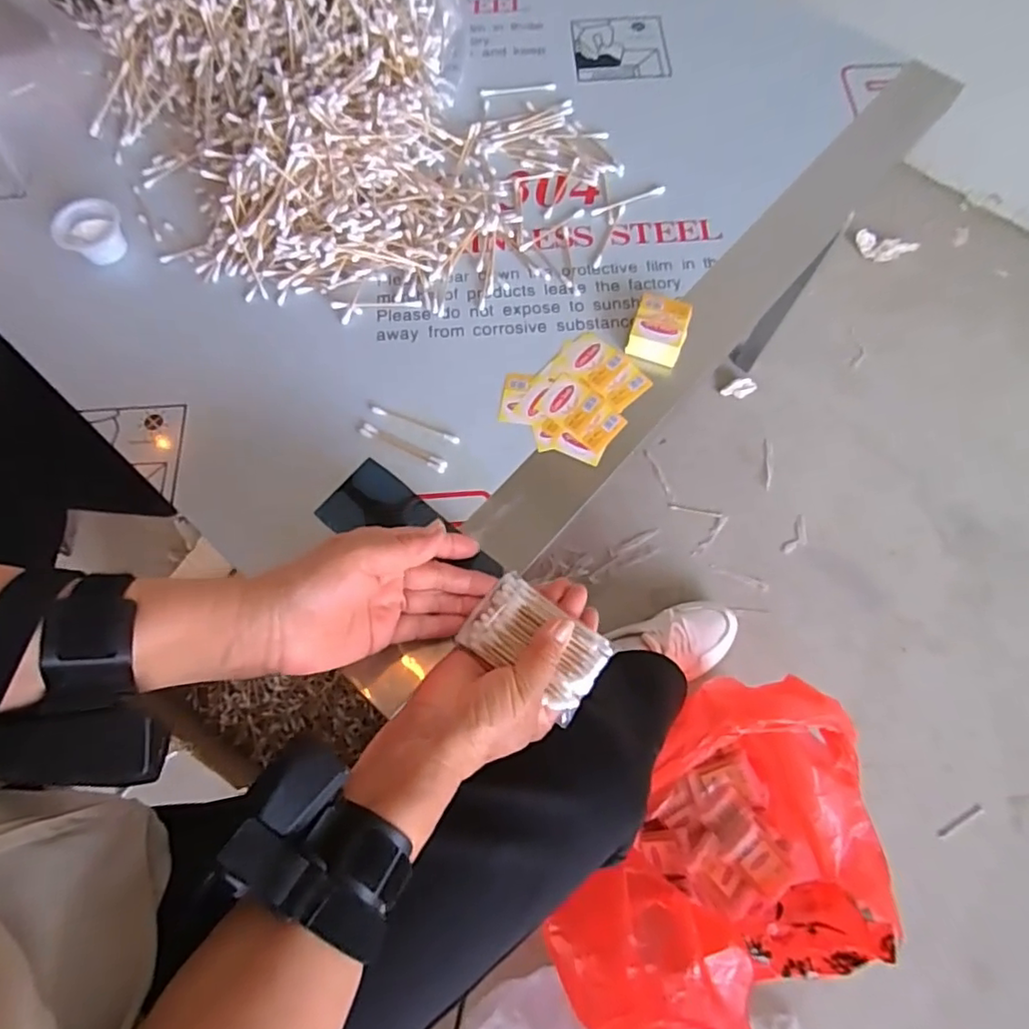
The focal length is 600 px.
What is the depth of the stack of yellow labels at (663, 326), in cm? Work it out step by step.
Edge pixels: (670, 297), (649, 363)
Actual size ≈ 5.6 cm
Size in pixels = √((670 - 649)² + (363 - 297)²) = 69 px
Depth = focal length × actual size / size in pixels = 600 × 5.6 / 69 = 48.7 cm
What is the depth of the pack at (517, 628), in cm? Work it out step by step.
Edge pixels: (480, 603), (591, 690)
Actual size ≈ 9.2 cm
Size in pixels = √((591 - 480)² + (690 - 603)²) = 141 px
Depth = focal length × actual size / size in pixels = 600 × 9.2 / 141 = 39.1 cm
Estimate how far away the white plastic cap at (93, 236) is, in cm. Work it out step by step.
Edge pixels: (50, 232), (123, 232)
Actual size ≈ 6.2 cm
Size in pixels = 123 - 50 = 73 px
Depth = focal length × actual size / size in pixels = 600 × 6.2 / 73 = 51.0 cm
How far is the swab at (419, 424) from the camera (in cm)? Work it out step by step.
Edge pixels: (367, 405), (460, 440)
Actual size ≈ 7.6 cm
Size in pixels = √((460 - 367)² + (440 - 405)²) = 99 px
Depth = focal length × actual size / size in pixels = 600 × 7.6 / 99 = 46.1 cm
